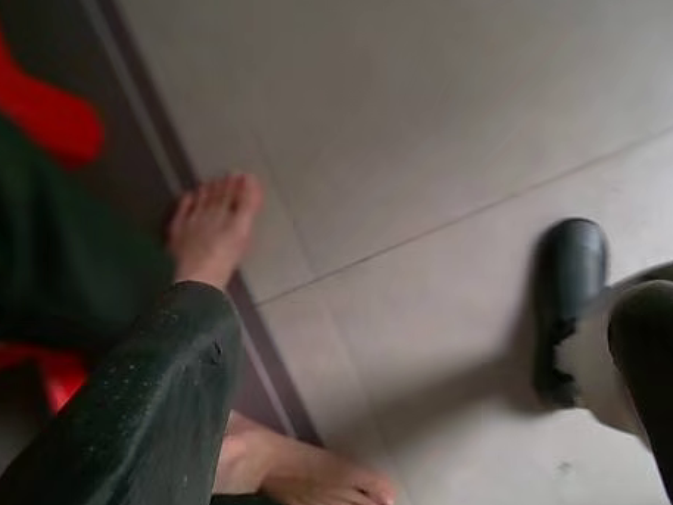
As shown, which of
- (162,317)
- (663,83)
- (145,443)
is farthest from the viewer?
(663,83)

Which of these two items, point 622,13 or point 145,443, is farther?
point 622,13

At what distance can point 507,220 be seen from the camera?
65.0 cm

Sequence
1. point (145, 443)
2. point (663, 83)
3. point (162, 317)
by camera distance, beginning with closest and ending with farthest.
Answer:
point (145, 443)
point (162, 317)
point (663, 83)

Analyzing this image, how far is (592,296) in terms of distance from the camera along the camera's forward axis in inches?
23.54

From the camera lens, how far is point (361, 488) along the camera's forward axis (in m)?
0.633

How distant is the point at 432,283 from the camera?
2.172 ft

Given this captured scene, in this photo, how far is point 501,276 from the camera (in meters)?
0.647

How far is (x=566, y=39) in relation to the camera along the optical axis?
643 millimetres

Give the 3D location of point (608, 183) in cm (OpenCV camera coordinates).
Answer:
(29.8, -7.6, 63.1)

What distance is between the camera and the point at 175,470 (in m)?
0.073

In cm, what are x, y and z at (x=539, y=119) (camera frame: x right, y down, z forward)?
(22.5, -14.6, 64.8)

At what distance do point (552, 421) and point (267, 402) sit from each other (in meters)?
0.327

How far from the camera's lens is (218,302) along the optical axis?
0.318 feet

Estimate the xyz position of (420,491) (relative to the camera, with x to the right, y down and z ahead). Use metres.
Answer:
(0.096, 0.274, 0.661)

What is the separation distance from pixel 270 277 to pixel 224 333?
61.3cm

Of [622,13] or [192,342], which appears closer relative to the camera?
[192,342]

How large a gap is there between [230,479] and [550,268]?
39.6 centimetres

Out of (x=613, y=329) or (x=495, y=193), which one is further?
(x=495, y=193)

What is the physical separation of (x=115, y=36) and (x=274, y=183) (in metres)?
0.258

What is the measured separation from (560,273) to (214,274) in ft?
1.171

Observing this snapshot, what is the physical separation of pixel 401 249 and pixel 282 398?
22.2 cm

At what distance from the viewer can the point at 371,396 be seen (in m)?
0.672
